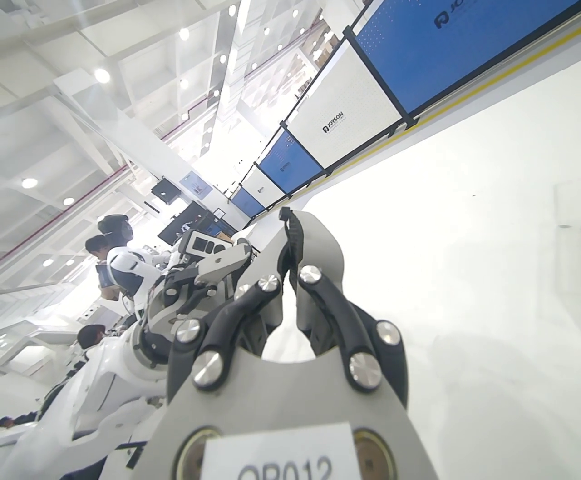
Q1. Can you tell how far the spot at column 269, row 226 is from the camera (feet)? Format: JSON
A1. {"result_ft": 12.1}

Q2. Which is closest to the camera between the spot at column 489, row 415 and the spot at column 56, row 169? Format: JSON
A2. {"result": "spot at column 489, row 415"}

Q3. Check whether the distance from the camera to the spot at column 430, row 155 is below 0.5 feet. Format: JSON
A3. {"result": false}

